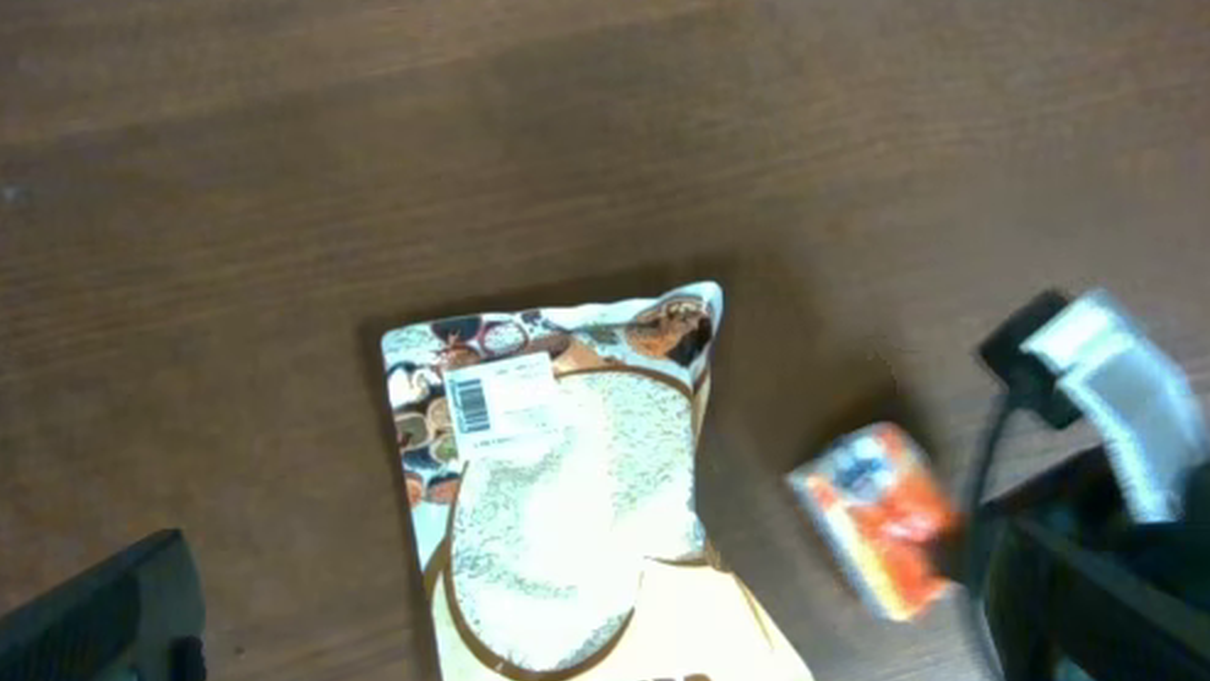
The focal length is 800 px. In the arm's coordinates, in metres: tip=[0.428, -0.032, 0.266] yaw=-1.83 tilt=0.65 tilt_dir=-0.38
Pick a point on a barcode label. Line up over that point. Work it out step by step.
Barcode label: pixel (503, 395)
Spot straight below the gripper: (543, 477)
Offset right in the picture: about -0.019 m
Offset up in the picture: about 0.036 m
Picture right, in the arm's axes = (cos(yaw), sin(yaw)) = (cos(-1.83), sin(-1.83)) = (-0.256, -0.967)
Picture up, in the arm's axes = (-sin(yaw), cos(yaw)) = (0.967, -0.256)
Move = offset right * picture right + offset up * picture up = -0.019 * (-0.256, -0.967) + 0.036 * (0.967, -0.256) = (0.040, 0.009) m
Goal = tip + move = (0.428, -0.032) + (0.040, 0.009) = (0.468, -0.023) m
Distance to move = sqrt(0.040^2 + 0.009^2) = 0.041 m
Already lined up (within 0.02 m)? 0.041 >= 0.02, so no
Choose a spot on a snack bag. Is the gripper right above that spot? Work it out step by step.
Snack bag: pixel (601, 628)
Spot straight below the gripper: (543, 477)
Offset right in the picture: about 0.026 m
Offset up in the picture: about -0.062 m
Picture right, in the arm's axes = (cos(yaw), sin(yaw)) = (cos(-1.83), sin(-1.83)) = (-0.256, -0.967)
Picture up, in the arm's axes = (-sin(yaw), cos(yaw)) = (0.967, -0.256)
Move = offset right * picture right + offset up * picture up = 0.026 * (-0.256, -0.967) + (-0.062) * (0.967, -0.256) = (-0.067, -0.009) m
Goal = tip + move = (0.428, -0.032) + (-0.067, -0.009) = (0.361, -0.041) m
Distance to move = sqrt((-0.067)^2 + (-0.009)^2) = 0.068 m
Lined up (within 0.02 m)? 0.068 >= 0.02, so no
